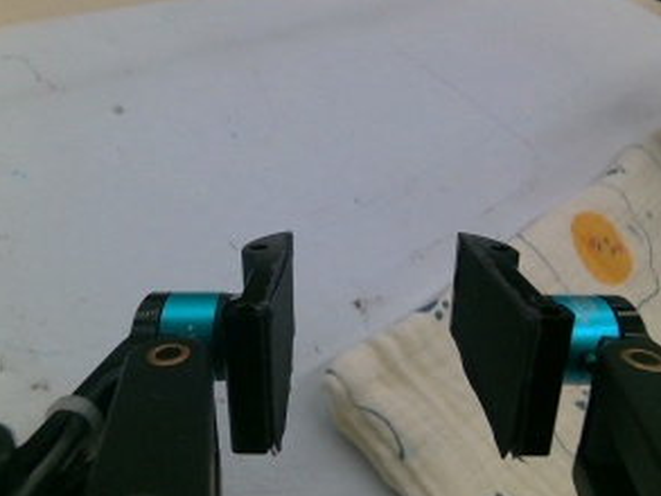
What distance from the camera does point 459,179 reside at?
263 millimetres

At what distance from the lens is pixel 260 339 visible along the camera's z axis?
2.90 inches

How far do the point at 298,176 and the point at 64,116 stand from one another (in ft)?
0.38

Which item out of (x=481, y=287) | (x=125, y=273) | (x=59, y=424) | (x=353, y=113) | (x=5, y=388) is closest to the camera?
(x=59, y=424)

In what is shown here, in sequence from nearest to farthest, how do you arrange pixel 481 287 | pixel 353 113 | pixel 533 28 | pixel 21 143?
1. pixel 481 287
2. pixel 21 143
3. pixel 353 113
4. pixel 533 28

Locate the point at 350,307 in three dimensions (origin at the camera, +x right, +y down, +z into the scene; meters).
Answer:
(0.008, 0.024, 0.197)

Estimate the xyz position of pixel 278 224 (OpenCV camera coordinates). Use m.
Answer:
(-0.023, -0.010, 0.218)

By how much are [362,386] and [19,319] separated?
120 mm

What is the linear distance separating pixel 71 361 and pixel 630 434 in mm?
160

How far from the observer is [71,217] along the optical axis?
0.20 m

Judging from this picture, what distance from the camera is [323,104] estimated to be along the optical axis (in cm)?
28.1

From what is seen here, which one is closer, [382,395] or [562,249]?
[382,395]

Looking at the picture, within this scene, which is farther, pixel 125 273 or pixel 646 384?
pixel 125 273

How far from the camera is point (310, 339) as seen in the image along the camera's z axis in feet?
0.60

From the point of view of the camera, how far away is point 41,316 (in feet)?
0.55

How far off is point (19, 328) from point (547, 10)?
477mm

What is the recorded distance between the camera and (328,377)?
0.16 meters

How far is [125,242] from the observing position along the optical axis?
19.5 centimetres

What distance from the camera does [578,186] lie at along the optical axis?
0.919 feet

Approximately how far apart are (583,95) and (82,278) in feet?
1.13

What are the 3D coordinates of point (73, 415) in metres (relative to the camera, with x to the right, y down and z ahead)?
(-0.033, 0.022, 0.062)

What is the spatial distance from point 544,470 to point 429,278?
0.09 meters

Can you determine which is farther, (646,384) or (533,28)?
(533,28)
